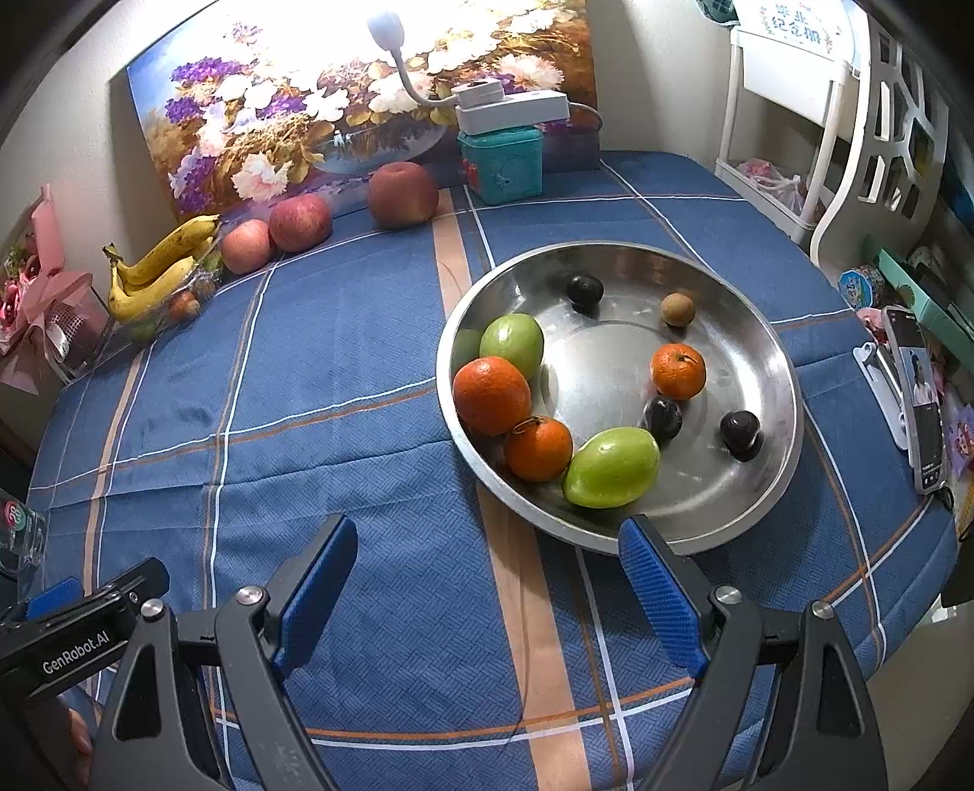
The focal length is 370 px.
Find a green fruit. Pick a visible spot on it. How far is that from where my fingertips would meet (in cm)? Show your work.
Where the fingertips would meet: at (488, 521), depth ≈ 12.9 cm
Green fruit: at (616, 465), depth ≈ 16.8 cm
Forward = object depth − fingertip depth = 16.8 − 12.9 = 3.9 cm
Right of the fingertips ≈ 6.1 cm
Down from the fingertips ≈ -1.4 cm
Straight-line distance = √(forward² + right² + down²) = √(3.9² + 6.1² + (-1.4)²) = 7.4 cm
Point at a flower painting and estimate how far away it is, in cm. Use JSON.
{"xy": [333, 114], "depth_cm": 30.1}
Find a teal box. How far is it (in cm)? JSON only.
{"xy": [502, 163], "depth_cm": 32.0}
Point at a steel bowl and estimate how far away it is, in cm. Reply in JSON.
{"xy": [590, 383], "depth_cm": 23.3}
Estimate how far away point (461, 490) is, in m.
0.206
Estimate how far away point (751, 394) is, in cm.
20.6
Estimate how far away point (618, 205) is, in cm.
34.6
